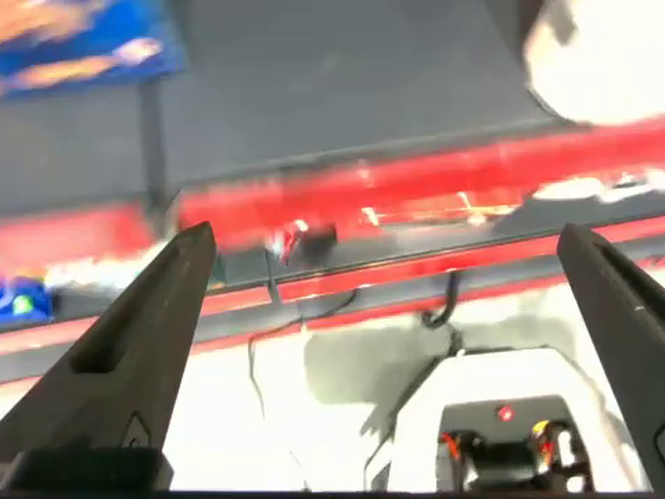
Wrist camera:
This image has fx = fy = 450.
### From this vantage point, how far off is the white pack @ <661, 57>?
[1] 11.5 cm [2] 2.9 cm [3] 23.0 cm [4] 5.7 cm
3

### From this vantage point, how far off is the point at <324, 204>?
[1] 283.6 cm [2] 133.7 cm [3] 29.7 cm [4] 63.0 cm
3

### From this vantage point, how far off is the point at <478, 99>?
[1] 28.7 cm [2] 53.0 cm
1

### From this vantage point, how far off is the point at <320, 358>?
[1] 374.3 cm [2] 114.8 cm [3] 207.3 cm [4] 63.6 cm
2

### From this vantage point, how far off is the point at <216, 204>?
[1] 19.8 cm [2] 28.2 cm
2

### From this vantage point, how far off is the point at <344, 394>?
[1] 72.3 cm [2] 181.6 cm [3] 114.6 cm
3

